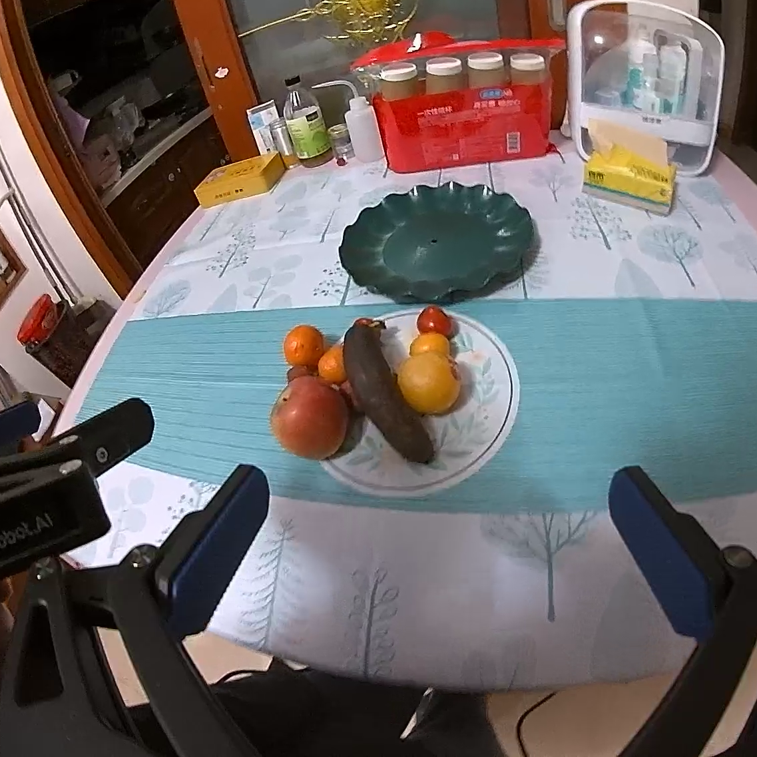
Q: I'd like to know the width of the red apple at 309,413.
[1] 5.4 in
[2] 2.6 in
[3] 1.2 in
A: 2
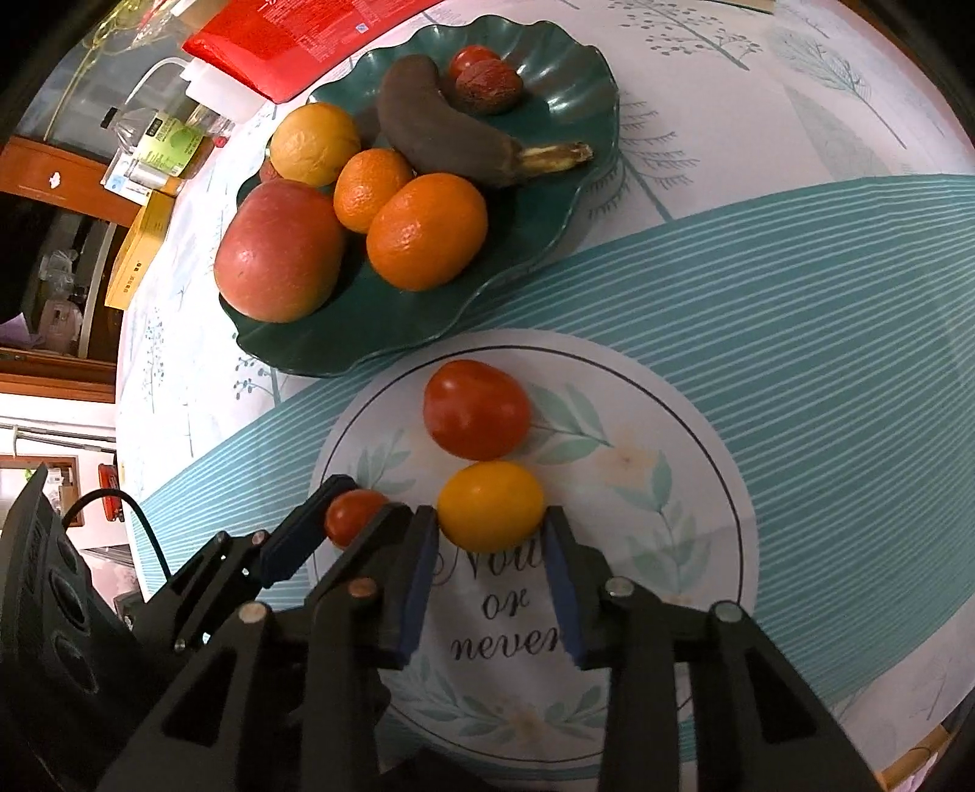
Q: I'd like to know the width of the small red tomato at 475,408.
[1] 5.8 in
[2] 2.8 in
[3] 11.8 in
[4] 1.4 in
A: 4
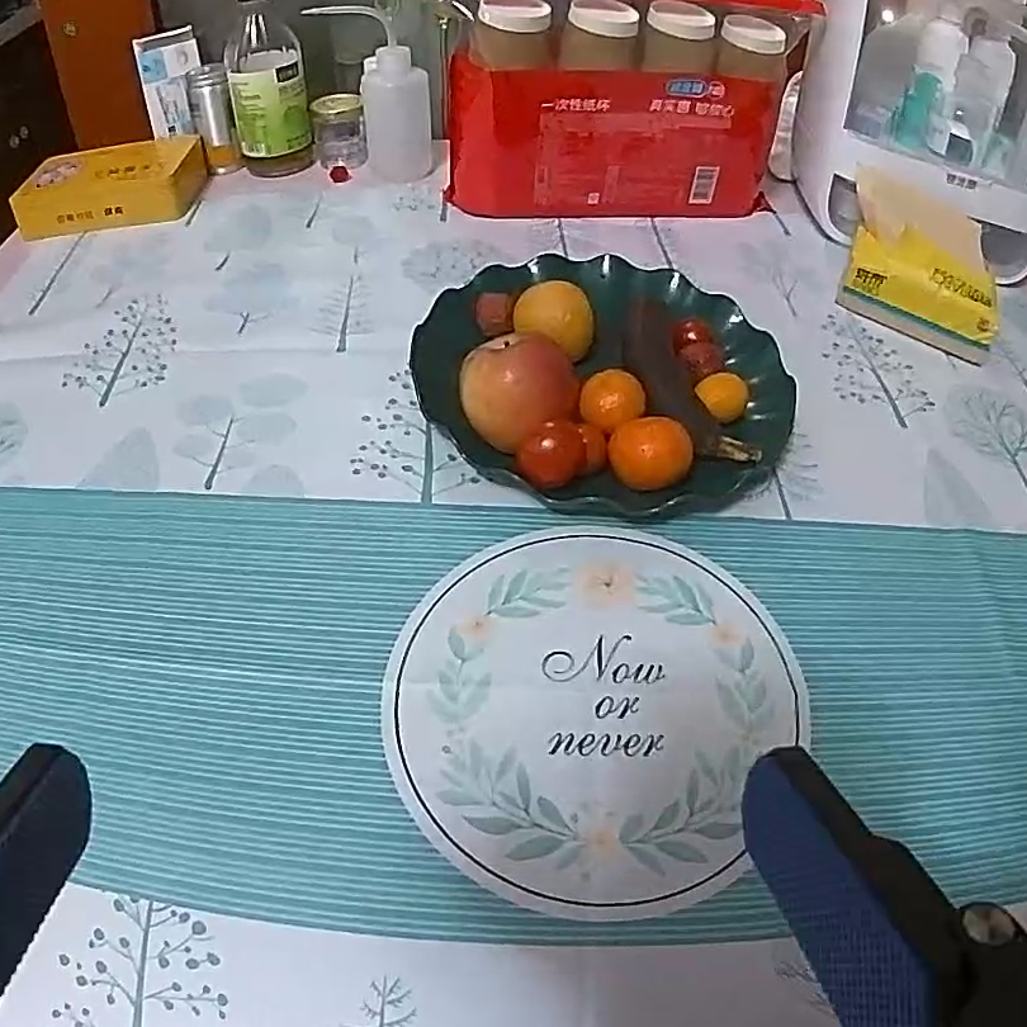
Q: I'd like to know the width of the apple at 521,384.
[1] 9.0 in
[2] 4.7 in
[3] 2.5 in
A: 3
